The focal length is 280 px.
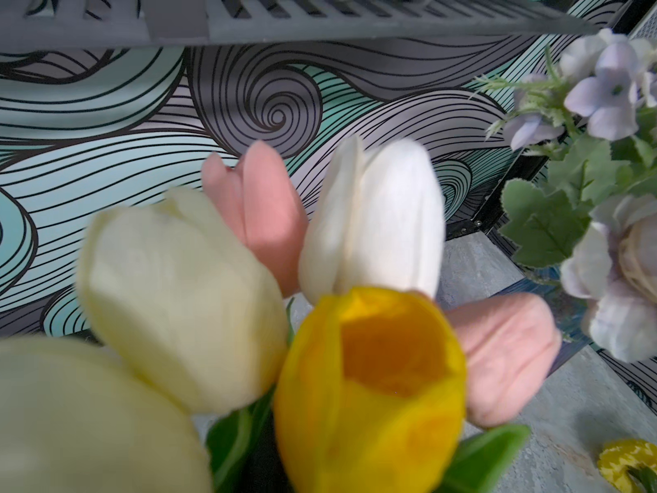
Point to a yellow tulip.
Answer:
(371, 384)

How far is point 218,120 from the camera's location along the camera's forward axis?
25.7cm

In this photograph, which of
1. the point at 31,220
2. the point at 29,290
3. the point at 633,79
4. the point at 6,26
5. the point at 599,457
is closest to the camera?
the point at 6,26

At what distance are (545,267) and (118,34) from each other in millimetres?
217

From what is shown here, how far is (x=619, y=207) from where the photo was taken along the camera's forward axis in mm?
128

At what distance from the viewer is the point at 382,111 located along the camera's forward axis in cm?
32.6

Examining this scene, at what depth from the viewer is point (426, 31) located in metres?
0.114

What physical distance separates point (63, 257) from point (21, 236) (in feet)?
0.129

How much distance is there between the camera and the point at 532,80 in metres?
0.188

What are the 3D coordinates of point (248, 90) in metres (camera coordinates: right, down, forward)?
(-0.075, -0.133, 0.251)

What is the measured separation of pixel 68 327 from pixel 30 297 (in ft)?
0.221

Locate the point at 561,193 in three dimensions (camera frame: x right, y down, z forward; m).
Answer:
(0.129, -0.027, 0.165)

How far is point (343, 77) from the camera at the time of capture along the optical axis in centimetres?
28.0

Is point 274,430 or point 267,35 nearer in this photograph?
point 274,430

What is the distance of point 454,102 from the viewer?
1.186 feet

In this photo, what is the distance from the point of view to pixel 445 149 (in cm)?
41.5

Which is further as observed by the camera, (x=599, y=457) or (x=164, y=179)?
(x=599, y=457)

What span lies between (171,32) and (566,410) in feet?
1.693
